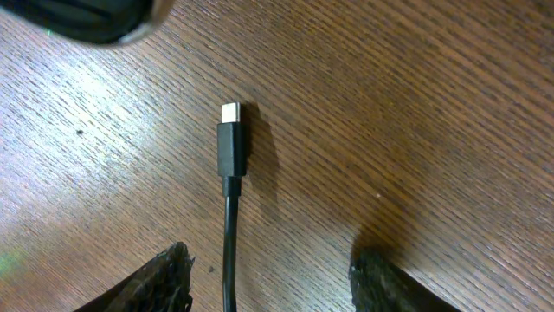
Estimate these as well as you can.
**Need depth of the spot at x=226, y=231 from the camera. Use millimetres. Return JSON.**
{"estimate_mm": 103}

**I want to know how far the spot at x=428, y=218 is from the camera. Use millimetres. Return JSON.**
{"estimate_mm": 89}

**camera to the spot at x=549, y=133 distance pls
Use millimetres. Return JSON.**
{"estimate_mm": 77}

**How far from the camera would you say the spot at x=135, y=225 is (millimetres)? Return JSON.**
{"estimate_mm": 120}

